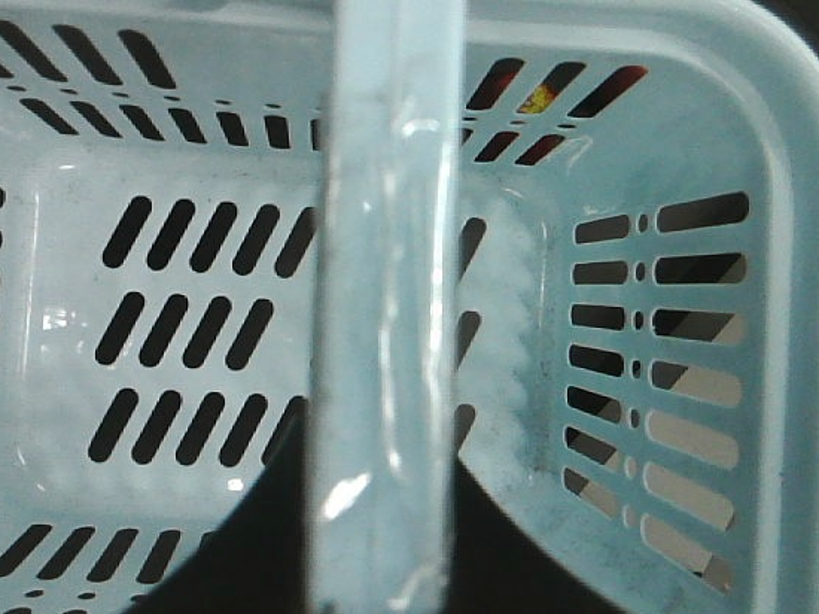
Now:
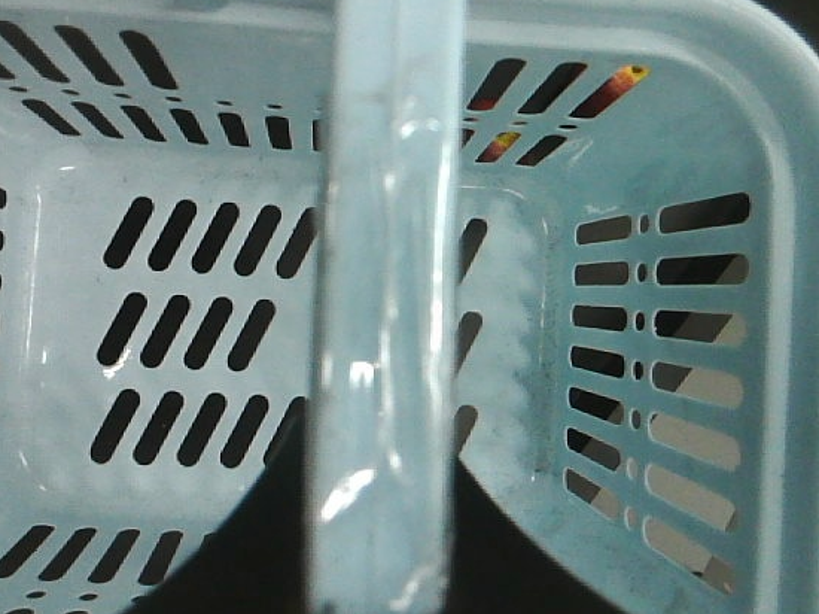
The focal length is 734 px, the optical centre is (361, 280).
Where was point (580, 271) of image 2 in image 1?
[578, 271]
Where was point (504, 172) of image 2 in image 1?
[502, 171]
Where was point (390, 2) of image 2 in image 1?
moved
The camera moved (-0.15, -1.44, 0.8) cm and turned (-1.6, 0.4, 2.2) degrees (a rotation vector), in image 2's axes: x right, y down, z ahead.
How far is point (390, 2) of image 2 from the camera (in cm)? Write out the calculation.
In image 1: it moved, so can't triangulate
Depth by eye ≈ 7.7 cm
